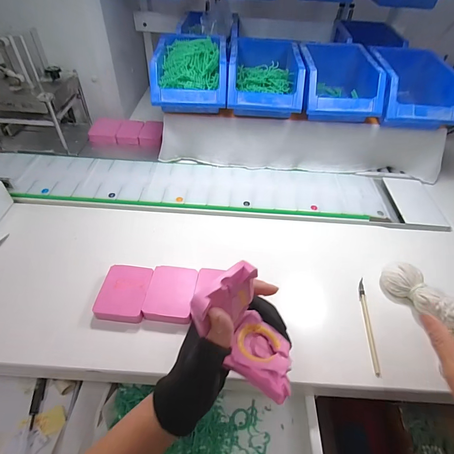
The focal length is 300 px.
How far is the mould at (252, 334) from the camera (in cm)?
24.8
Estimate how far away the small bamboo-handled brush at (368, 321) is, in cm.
37.7
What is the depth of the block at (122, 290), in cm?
37.9
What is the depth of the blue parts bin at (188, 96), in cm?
54.0
